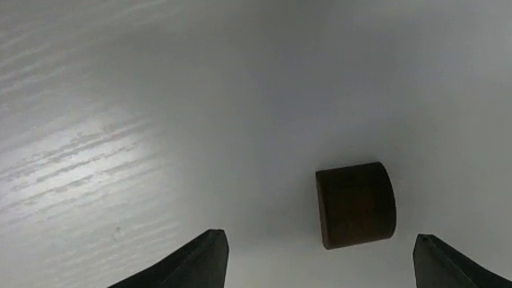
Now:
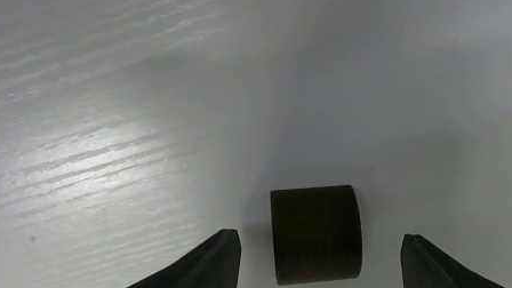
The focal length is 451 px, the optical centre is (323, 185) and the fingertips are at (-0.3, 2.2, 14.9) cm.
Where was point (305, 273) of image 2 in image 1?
[350, 236]
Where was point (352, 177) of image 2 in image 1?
[375, 151]
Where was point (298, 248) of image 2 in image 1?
[346, 216]
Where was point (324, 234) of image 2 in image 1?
[365, 203]
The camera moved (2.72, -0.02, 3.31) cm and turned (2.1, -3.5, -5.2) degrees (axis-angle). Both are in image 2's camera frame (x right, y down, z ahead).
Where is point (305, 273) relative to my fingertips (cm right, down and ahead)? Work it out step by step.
In image 1: (350, 236)
Lens distortion: small
Corrected for the turn = (350, 236) rotated by (-2.1, 3.5, 5.2) degrees = (372, 257)
Shift in x = 372 - 305 = 67 px
Pixels from centre = 372 - 323 = 49 px
Depth = (focal length · move right - pixels from centre · move ahead) / shift = (451 · 2.72 - 49 · 3.31) / 67 = (1226.72 - 162.19) / 67 = 1064.53 / 67 = 15.9 cm
Right of the camera = (x - centre x) · depth / focal length = (305 - 323) · 15.9 / 451 = -0.6 cm
Down from the camera = (y - centre y) · depth / focal length = (273 - 185) · 15.9 / 451 = 3.1 cm
From the fingertips = (right, down, depth) - fingertips = (-0.6, 3.1, 15.9) - (-0.3, 2.2, 14.9) = (-0.3, 0.9, 1.0) cm
Between the fingers? maybe
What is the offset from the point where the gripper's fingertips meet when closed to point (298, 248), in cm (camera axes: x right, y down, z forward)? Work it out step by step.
In image 1: (346, 216)
Lens distortion: small
Corrected for the turn = (346, 216) rotated by (-2.1, 3.5, 5.2) degrees = (370, 236)
Shift in x = 370 - 298 = 72 px
Pixels from centre = 370 - 323 = 47 px
Depth = (focal length · move right - pixels from centre · move ahead) / shift = (451 · 2.72 - 47 · 3.31) / 72 = (1226.72 - 155.57) / 72 = 1071.15 / 72 = 14.9 cm
Right of the camera = (x - centre x) · depth / focal length = (298 - 323) · 14.9 / 451 = -0.8 cm
Down from the camera = (y - centre y) · depth / focal length = (248 - 185) · 14.9 / 451 = 2.1 cm
From the fingertips = (right, down, depth) - fingertips = (-0.8, 2.1, 14.9) - (-0.3, 2.2, 14.9) = (-0.5, -0.1, 0.0) cm
Between the fingers? yes
